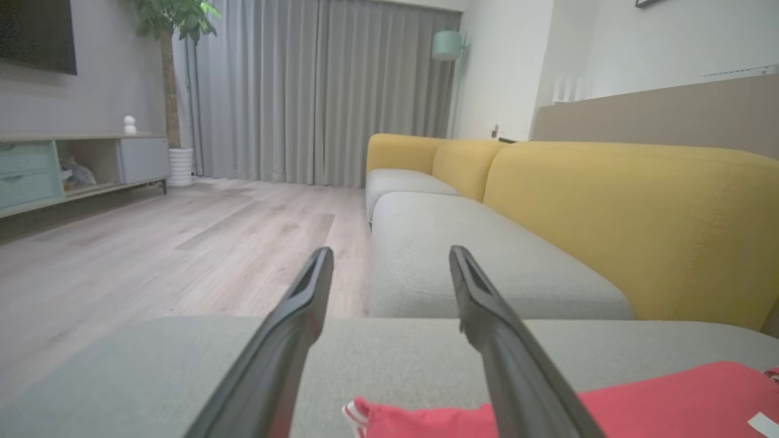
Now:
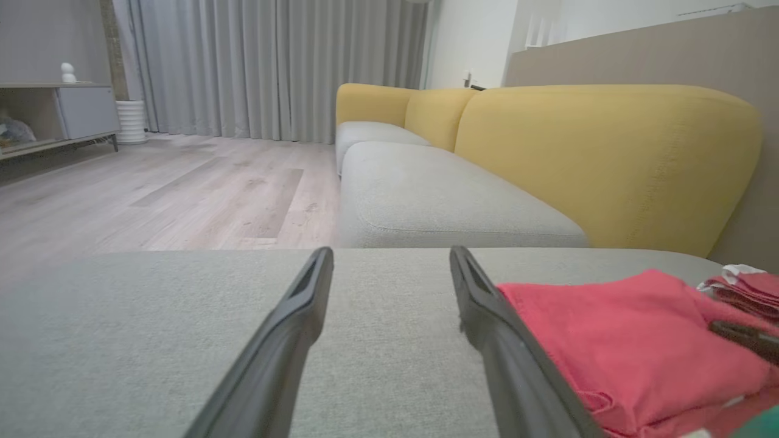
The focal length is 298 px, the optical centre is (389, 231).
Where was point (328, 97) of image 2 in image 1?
[360, 144]
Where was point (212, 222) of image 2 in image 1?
[248, 268]
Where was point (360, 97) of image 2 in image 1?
[390, 146]
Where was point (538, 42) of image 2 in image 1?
[565, 98]
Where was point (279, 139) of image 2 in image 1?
[312, 183]
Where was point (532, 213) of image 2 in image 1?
[570, 277]
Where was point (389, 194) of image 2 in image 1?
[423, 254]
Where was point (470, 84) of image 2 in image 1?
[497, 135]
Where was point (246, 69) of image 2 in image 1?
[286, 120]
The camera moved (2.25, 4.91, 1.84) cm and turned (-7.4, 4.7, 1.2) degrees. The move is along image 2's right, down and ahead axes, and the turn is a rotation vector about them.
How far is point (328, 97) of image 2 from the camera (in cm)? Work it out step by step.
In image 1: (360, 144)
Lens distortion: small
With the camera's turn undone = (360, 144) rotated by (7.4, -4.7, -1.2) degrees = (331, 100)
Disparity in x = 331 − 328 = 3 px, too small to triangulate
Depth by eye ≈ 329.1 cm
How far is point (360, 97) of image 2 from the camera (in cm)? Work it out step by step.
In image 1: (390, 146)
Lens distortion: small
With the camera's turn undone = (390, 146) rotated by (7.4, -4.7, -1.2) degrees = (363, 102)
Disparity in y = 102 − 97 = 5 px, too small to triangulate
Depth by eye ≈ 262.7 cm
